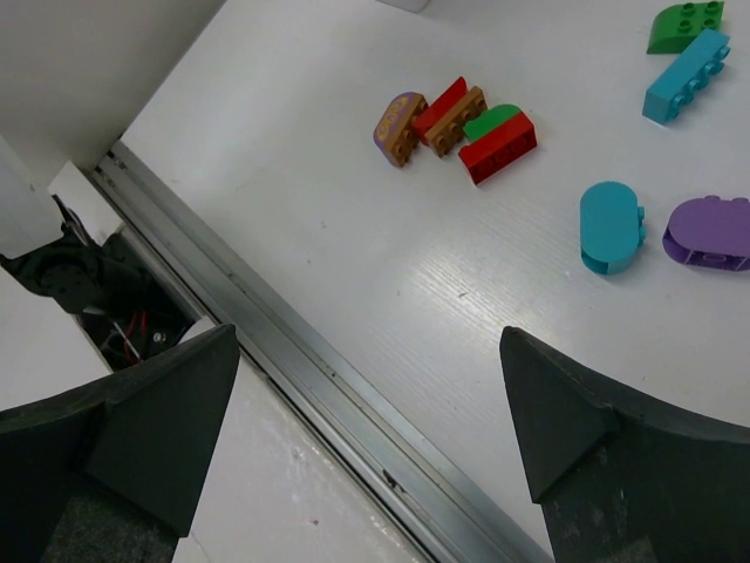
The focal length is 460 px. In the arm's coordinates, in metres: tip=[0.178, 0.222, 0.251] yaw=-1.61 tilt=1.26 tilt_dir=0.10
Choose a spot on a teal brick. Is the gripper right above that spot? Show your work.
Teal brick: pixel (686, 73)
Where the gripper would land: (503, 403)
Offset right in the picture ≈ 0.161 m
Offset up in the picture ≈ 0.228 m
Picture right, in the arm's axes = (cos(yaw), sin(yaw)) = (cos(-1.61), sin(-1.61)) = (-0.039, -0.999)
Picture up, in the arm's axes = (-sin(yaw), cos(yaw)) = (0.999, -0.039)
Move = offset right × picture right + offset up × picture up = 0.161 × (-0.039, -0.999) + 0.228 × (0.999, -0.039) = (0.221, -0.170) m
Goal = tip + move = (0.178, 0.222) + (0.221, -0.170) = (0.399, 0.052) m
Length of the move = √(0.221² + (-0.170)²) = 0.279 m
Lined up (within 0.02 m)? 0.279 ≥ 0.02, so no
